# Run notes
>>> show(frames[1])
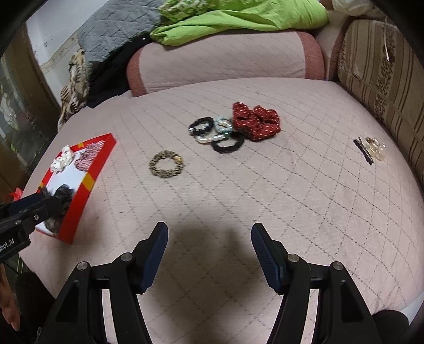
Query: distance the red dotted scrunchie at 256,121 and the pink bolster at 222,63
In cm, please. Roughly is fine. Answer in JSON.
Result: {"result_cm": 39}
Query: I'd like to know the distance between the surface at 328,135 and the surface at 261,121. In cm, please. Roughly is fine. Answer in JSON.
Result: {"result_cm": 13}
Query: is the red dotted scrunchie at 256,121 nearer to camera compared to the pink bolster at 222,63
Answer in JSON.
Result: {"result": true}
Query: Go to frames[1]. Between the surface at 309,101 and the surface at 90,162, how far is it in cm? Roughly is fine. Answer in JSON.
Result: {"result_cm": 53}
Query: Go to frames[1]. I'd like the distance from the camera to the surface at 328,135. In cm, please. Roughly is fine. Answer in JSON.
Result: {"result_cm": 24}
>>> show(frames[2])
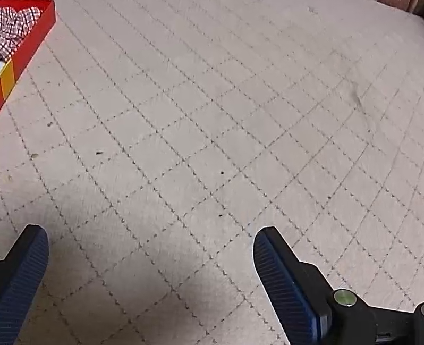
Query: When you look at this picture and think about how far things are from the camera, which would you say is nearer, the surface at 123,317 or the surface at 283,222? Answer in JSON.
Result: {"result": "surface at 123,317"}
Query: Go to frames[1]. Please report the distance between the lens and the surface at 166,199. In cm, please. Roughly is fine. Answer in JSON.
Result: {"result_cm": 22}
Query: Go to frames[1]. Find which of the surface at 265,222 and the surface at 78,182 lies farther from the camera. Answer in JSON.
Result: {"result": "surface at 78,182"}
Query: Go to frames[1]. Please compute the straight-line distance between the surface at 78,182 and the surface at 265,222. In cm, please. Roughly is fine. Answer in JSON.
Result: {"result_cm": 37}
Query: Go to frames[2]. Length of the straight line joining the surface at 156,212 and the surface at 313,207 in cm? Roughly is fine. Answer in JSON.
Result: {"result_cm": 12}
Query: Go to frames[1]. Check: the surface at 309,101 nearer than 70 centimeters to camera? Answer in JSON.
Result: {"result": true}
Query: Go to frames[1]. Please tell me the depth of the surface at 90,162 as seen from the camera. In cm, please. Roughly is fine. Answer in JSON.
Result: {"result_cm": 28}
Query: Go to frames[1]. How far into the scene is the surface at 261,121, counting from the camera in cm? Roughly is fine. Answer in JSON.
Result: {"result_cm": 26}
